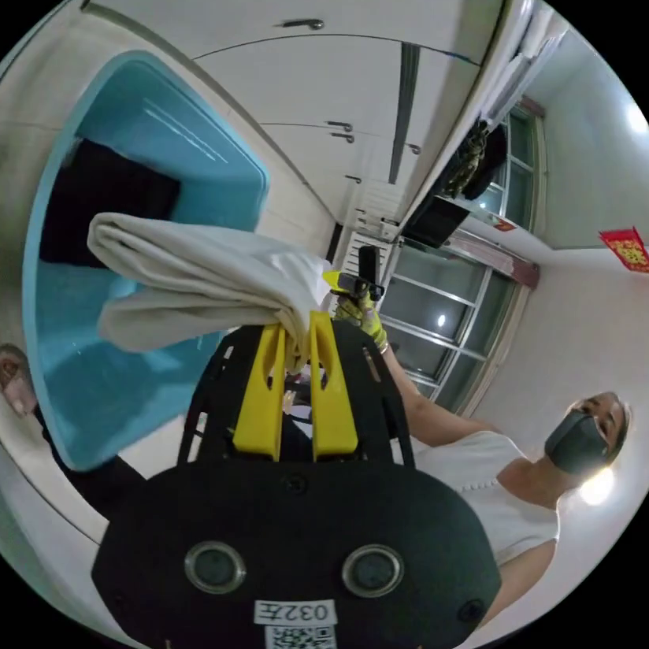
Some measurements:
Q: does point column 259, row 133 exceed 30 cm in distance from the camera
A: Yep
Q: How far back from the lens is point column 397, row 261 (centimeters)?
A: 296.7 cm
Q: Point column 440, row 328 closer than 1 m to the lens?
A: Nope
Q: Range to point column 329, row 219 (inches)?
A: 93.7 in
